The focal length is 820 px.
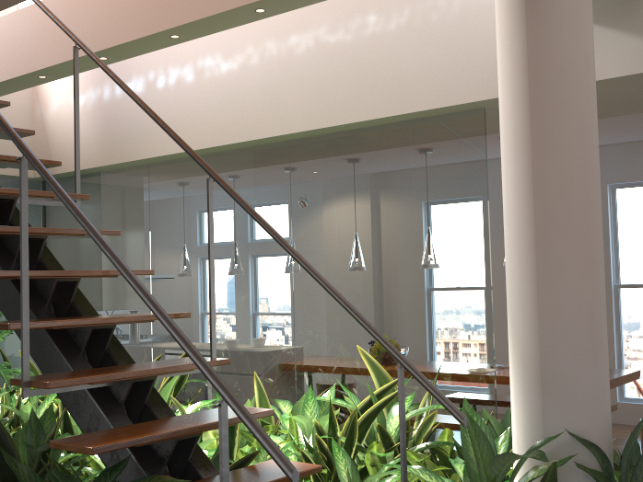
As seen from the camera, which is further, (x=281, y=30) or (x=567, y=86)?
(x=281, y=30)

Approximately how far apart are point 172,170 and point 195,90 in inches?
23.2

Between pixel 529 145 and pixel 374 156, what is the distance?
5.21ft

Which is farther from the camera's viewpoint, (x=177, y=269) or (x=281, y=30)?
(x=177, y=269)

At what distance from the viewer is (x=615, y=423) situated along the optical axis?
8.07 metres

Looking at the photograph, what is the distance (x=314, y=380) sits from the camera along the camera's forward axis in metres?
4.52

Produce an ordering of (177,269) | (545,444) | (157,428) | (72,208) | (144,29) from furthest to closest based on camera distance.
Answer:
(177,269), (144,29), (545,444), (157,428), (72,208)

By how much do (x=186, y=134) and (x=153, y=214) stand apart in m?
0.67

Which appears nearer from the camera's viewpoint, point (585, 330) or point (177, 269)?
point (585, 330)

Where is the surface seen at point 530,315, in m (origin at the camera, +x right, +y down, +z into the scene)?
(0.70, 0.25, 2.78)

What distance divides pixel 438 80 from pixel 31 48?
2.37 metres

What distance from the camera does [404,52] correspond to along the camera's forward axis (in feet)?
13.3

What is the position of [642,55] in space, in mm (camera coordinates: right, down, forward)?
(1299, -753, 3383)

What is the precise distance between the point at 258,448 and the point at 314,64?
204cm

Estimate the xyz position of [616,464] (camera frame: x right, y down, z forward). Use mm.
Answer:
(1084, 825, 3065)

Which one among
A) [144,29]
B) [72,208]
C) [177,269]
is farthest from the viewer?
[177,269]

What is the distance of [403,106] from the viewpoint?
13.3 ft

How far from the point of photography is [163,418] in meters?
2.68

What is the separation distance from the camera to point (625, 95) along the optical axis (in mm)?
3795

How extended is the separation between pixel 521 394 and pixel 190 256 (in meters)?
2.79

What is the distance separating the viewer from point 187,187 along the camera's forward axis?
5149 mm

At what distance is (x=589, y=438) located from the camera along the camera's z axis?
8.91 feet

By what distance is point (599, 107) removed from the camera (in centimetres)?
405
